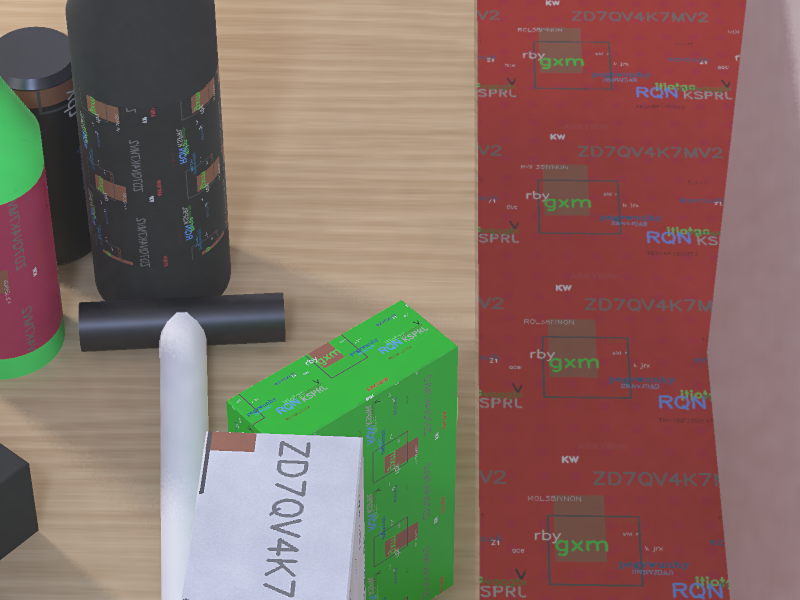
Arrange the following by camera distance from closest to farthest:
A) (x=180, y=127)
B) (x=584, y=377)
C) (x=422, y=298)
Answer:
1. (x=180, y=127)
2. (x=422, y=298)
3. (x=584, y=377)

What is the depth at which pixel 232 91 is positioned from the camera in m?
1.58

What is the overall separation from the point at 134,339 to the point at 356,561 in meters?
0.38

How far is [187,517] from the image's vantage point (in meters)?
1.30

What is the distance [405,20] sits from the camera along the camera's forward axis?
163.5 centimetres

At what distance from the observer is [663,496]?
2.24m

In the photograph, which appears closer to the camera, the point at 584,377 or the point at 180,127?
the point at 180,127

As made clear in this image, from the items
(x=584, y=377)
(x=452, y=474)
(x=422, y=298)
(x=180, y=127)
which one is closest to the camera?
(x=452, y=474)

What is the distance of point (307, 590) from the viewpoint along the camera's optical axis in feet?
3.33

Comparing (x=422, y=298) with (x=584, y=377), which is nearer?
(x=422, y=298)

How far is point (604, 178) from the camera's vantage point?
253.7 cm

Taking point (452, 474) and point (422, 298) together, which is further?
point (422, 298)

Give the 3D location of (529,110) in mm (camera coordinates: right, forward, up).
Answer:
(129, 2612, 188)

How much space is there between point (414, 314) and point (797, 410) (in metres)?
0.63

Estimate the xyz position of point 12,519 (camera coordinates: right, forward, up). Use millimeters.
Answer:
(-192, 1307, -109)

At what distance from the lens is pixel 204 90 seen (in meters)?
1.35

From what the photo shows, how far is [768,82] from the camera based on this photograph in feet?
6.39

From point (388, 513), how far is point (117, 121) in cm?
26.4

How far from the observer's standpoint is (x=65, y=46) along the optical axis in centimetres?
140.0

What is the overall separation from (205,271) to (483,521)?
0.83 meters

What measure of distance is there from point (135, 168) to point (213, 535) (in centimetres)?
37.3

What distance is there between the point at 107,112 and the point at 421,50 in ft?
1.05

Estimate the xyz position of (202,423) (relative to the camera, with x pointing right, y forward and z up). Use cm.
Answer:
(-10.2, 135.7, -6.4)
